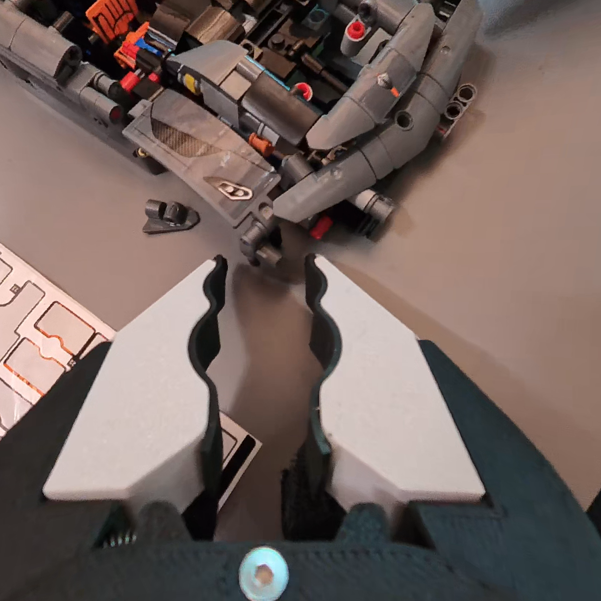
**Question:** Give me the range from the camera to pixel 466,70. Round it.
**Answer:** 7 in

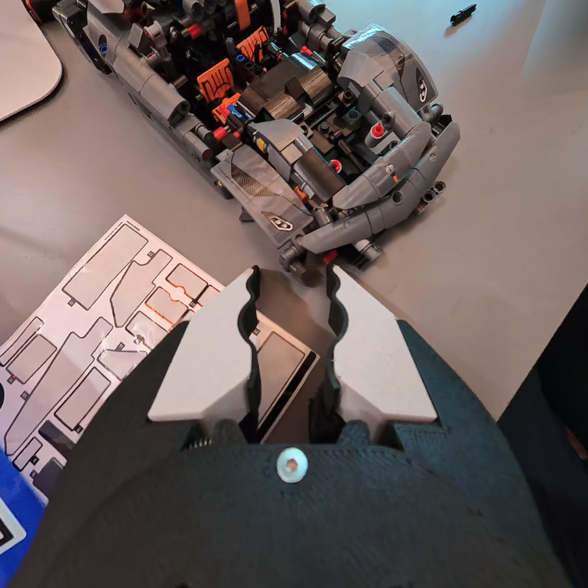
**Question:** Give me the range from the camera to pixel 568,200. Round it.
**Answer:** 6 in

